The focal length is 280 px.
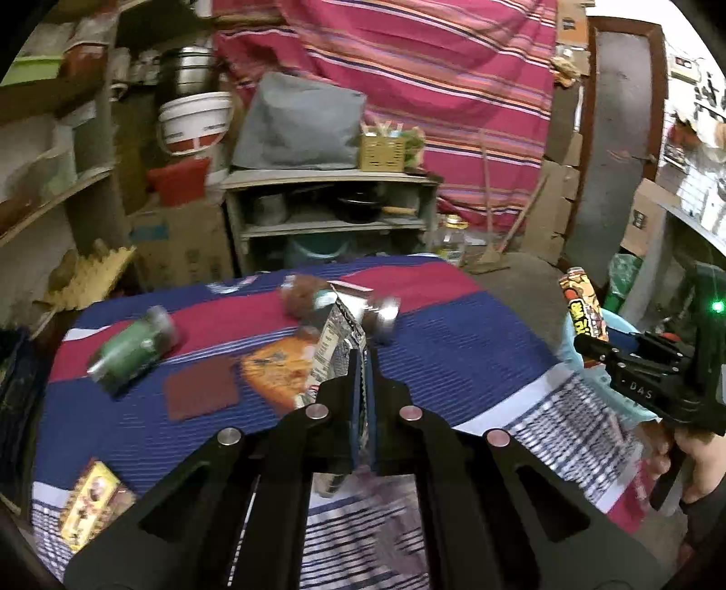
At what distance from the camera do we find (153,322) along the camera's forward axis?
0.873 feet

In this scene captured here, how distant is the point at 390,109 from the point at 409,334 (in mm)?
1159

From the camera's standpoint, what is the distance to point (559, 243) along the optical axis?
5.090 ft

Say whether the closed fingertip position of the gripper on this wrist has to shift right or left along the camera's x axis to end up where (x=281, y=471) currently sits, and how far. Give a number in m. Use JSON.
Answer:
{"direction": "left", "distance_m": 0.018}

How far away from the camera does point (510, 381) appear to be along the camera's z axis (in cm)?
28.1

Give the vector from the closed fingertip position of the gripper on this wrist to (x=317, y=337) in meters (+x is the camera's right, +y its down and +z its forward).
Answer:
(-0.041, 0.010, 0.123)

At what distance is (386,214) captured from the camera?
1.07 m

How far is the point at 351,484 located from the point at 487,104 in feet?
5.49

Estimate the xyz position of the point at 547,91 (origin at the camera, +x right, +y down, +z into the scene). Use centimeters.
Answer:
(114.2, -121.9, 111.8)

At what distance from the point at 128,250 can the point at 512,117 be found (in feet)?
6.27

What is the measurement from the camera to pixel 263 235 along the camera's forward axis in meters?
0.96

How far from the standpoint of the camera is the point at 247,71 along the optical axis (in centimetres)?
86.4

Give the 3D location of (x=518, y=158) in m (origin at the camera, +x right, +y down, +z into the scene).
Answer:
(0.946, -0.793, 1.382)

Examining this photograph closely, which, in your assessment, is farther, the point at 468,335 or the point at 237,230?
the point at 237,230

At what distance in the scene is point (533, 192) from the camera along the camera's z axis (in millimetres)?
1513

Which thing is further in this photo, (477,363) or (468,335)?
(468,335)

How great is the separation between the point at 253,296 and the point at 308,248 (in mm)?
749

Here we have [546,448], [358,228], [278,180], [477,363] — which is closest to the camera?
[546,448]

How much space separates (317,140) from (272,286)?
0.68 meters

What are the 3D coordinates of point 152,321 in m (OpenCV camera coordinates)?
(-0.254, 0.038, 0.266)

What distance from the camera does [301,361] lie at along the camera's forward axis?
239mm

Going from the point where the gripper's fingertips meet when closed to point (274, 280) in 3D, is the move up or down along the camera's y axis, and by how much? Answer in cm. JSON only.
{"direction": "up", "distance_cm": 4.8}

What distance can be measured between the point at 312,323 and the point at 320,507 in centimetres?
17.7

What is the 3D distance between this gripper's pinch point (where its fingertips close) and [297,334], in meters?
0.14

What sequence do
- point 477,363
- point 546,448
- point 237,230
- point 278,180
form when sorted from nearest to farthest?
point 546,448
point 477,363
point 278,180
point 237,230

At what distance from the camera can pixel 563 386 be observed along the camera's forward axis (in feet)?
0.86

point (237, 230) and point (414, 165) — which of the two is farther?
point (414, 165)
